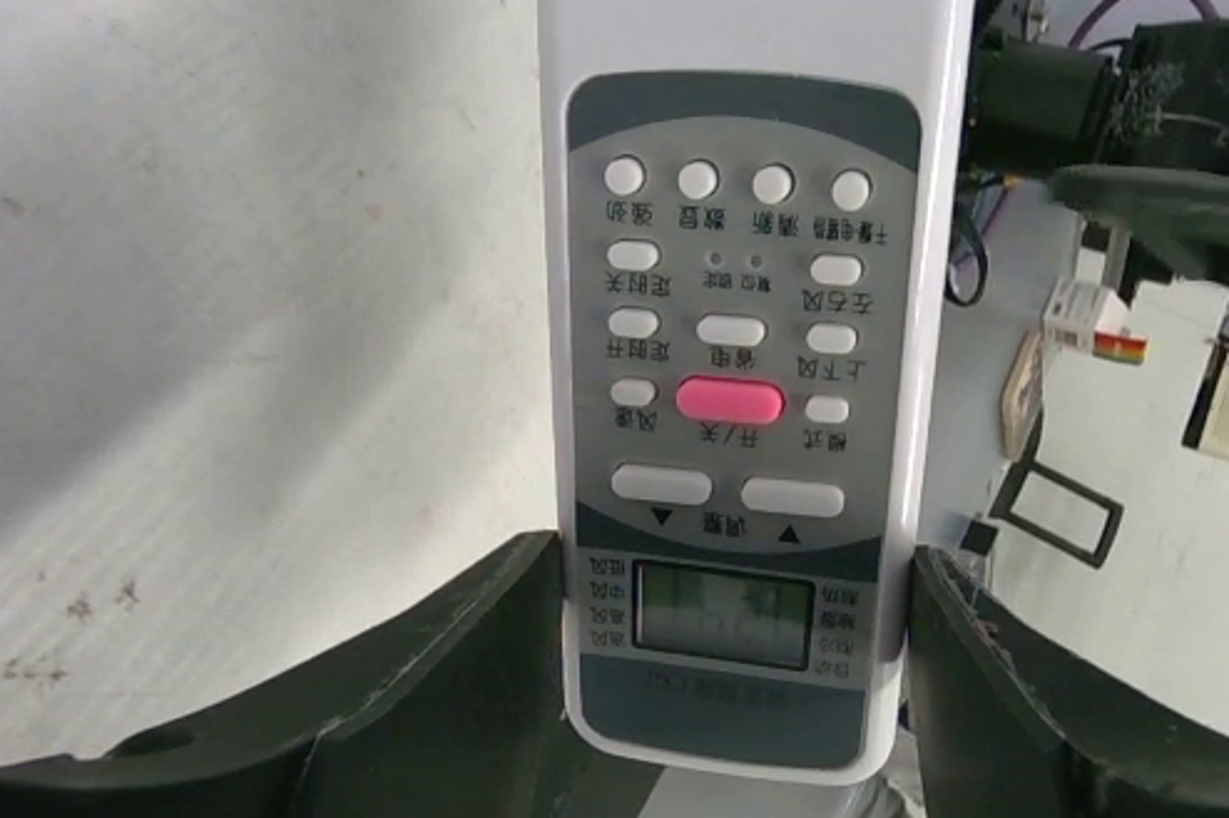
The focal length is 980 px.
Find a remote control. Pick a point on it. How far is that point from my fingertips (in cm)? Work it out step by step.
Where the fingertips would meet: at (730, 564), depth: about 14.9 cm
Remote control: at (760, 3), depth: about 11.4 cm
Forward = object depth - fingertip depth = 11.4 - 14.9 = -3.5 cm
Right of the fingertips: about 0.5 cm
Down from the fingertips: about -7.0 cm
Distance = sqrt(forward^2 + right^2 + down^2) = sqrt((-3.5)^2 + 0.5^2 + (-7.0)^2) = 7.8 cm
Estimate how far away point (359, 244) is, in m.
0.182
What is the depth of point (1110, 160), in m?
0.430
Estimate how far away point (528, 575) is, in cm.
12.8
